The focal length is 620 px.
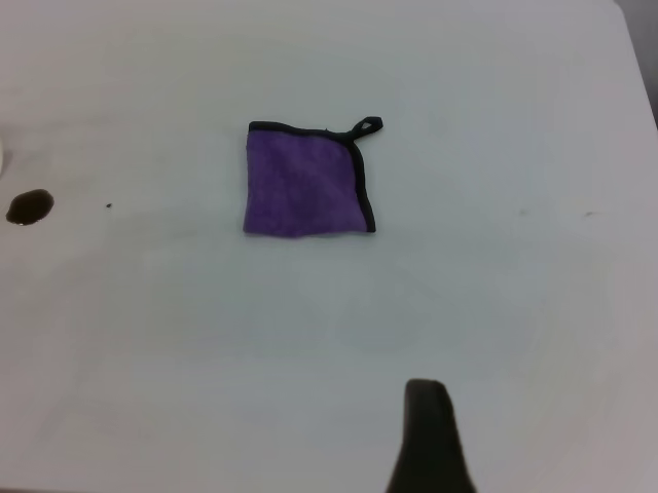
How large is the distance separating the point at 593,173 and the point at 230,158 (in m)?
0.341

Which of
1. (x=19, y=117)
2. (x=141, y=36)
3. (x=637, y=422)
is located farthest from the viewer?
(x=141, y=36)

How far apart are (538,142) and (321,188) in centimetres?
22.0

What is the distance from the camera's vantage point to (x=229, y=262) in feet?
1.756

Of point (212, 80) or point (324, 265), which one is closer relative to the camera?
point (324, 265)

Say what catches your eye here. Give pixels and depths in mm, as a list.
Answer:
- rag (306,179): 568 mm
- blot (29,206): 562 mm

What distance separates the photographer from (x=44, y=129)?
0.608m

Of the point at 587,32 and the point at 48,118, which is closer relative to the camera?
the point at 48,118

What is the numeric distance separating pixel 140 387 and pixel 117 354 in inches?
1.35

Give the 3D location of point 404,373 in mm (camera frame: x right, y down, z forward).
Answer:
(63, 95, 486)

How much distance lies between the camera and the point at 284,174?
575 millimetres

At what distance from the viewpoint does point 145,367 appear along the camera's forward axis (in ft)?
1.597

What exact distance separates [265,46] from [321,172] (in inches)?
7.38

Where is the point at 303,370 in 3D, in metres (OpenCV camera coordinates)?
(-0.015, 0.092, 0.487)

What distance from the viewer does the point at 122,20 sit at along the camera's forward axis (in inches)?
27.13

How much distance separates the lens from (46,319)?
506 mm

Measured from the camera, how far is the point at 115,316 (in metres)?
0.509

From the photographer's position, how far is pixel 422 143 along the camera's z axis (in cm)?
60.7
